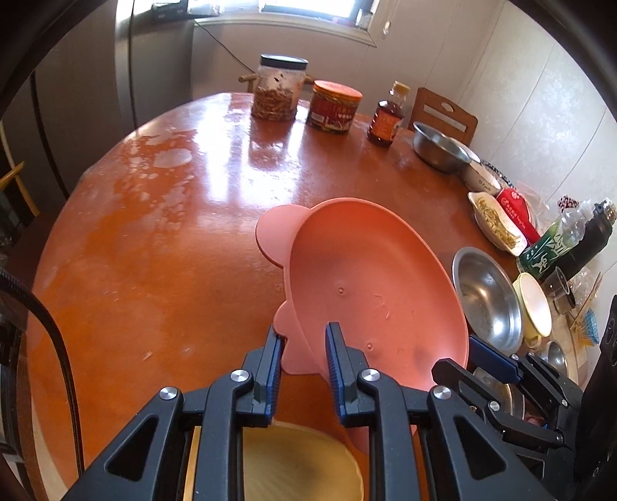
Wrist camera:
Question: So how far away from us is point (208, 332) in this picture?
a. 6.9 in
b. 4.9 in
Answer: a

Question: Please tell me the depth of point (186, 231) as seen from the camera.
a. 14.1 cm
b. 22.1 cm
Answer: b

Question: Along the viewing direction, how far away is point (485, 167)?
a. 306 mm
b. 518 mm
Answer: b

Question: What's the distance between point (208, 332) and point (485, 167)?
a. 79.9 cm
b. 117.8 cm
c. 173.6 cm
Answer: a

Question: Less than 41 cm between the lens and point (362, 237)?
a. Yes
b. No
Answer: a

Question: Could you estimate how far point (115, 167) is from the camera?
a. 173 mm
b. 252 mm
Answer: b

